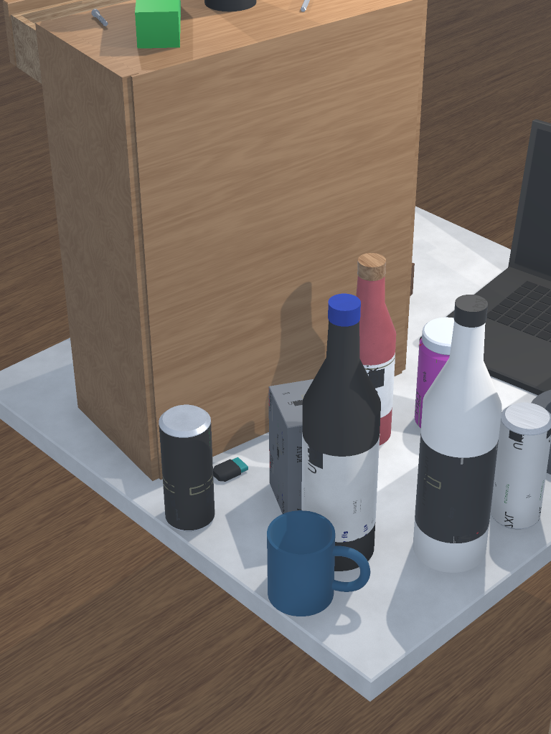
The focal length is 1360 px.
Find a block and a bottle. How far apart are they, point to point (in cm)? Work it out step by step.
Block: pixel (158, 24), depth: about 128.2 cm
Bottle: pixel (342, 436), depth: about 129.0 cm
Offset across the image: about 42.7 cm
Depth offset = 129.0 - 128.2 = 0.8 cm
Total distance = sqrt(offset across the image^2 + depth offset^2) = sqrt(42.7^2 + 0.8^2) = 42.7 cm
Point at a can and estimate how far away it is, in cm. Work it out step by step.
Location: (521, 465)
Edges: (514, 528), (528, 402)
Span in pixels = sqrt((528 - 514)^2 + (528 - 402)^2) = 127 px
Physical span: about 13.9 cm
Distance from the camera = focal length * physical span / span in pixels = 1360 * 13.9 / 127 = 148.9 cm
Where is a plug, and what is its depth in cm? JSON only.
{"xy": [229, 469], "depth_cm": 150.7}
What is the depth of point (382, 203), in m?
1.515
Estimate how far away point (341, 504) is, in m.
1.338
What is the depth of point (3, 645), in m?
2.418
